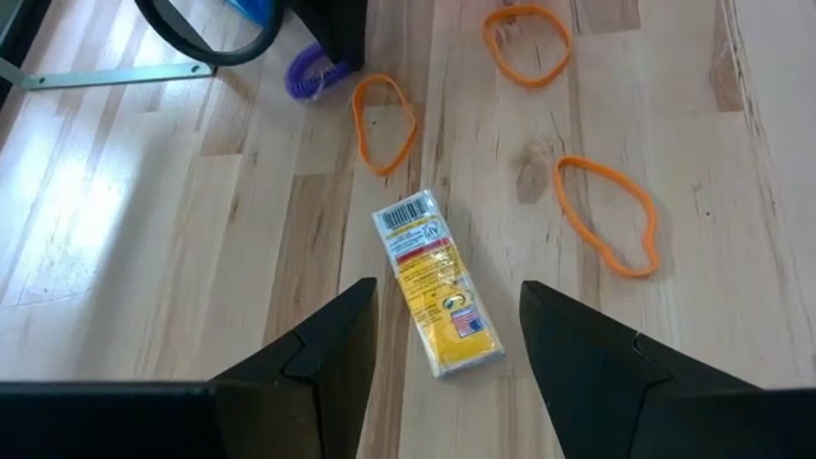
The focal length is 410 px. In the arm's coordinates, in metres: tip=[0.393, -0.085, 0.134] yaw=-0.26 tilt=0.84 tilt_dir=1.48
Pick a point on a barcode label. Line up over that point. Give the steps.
Barcode label: pixel (409, 211)
Where the gripper would land: (471, 370)
Gap right in the image ≈ -0.029 m
Gap up in the image ≈ 0.084 m
Image right, in the arm's axes = (cos(yaw), sin(yaw)) = (cos(-0.26), sin(-0.26)) = (0.966, -0.257)
Image up, in the arm's axes = (-sin(yaw), cos(yaw)) = (0.257, 0.966)
Move = gap right · image right + gap up · image up = -0.029 · (0.966, -0.257) + 0.084 · (0.257, 0.966) = (-0.006, 0.089) m
Goal = tip + move = (0.393, -0.085) + (-0.006, 0.089) = (0.387, 0.004) m
Distance to move = √((-0.006)² + 0.089²) = 0.089 m
Lined up before moving (within 0.02 m)? 0.089 ≥ 0.02, so no
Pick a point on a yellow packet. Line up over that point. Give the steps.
Yellow packet: pixel (457, 332)
Where the gripper would land: (471, 370)
Gap right in the image ≈ -0.006 m
Gap up in the image ≈ 0.017 m
Image right, in the arm's axes = (cos(yaw), sin(yaw)) = (cos(-0.26), sin(-0.26)) = (0.966, -0.257)
Image up, in the arm's axes = (-sin(yaw), cos(yaw)) = (0.257, 0.966)
Move = gap right · image right + gap up · image up = -0.006 · (0.966, -0.257) + 0.017 · (0.257, 0.966) = (-0.001, 0.018) m
Goal = tip + move = (0.393, -0.085) + (-0.001, 0.018) = (0.392, -0.067) m
Distance to move = √((-0.001)² + 0.018²) = 0.018 m
Lined up before moving (within 0.02 m)? 0.018 < 0.02, so yes
